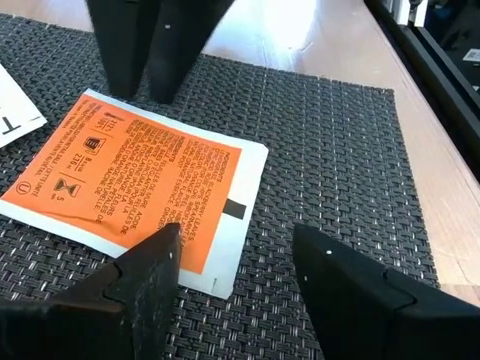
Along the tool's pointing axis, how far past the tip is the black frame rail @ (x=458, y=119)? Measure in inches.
2.9 in

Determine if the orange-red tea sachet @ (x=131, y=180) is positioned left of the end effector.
Yes

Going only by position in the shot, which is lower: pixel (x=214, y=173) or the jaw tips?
The jaw tips

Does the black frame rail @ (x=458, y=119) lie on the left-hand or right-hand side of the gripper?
Right

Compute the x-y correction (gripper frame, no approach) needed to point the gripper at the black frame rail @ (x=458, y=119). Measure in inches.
4.9 in to the right and 1.2 in up

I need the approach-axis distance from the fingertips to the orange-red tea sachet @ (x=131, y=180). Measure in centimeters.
2.7 cm

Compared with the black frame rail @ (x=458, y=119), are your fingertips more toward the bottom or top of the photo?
Bottom

